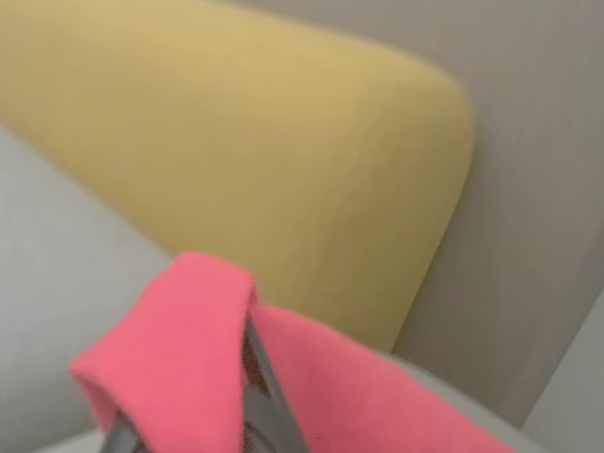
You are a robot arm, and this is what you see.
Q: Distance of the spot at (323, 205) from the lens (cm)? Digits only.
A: 73.5
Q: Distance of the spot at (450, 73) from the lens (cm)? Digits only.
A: 94.0
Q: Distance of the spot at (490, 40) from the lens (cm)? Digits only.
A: 89.8
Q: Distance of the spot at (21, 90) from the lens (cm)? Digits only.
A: 123.2
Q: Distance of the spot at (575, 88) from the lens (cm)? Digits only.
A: 83.4
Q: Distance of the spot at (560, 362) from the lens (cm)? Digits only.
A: 113.7
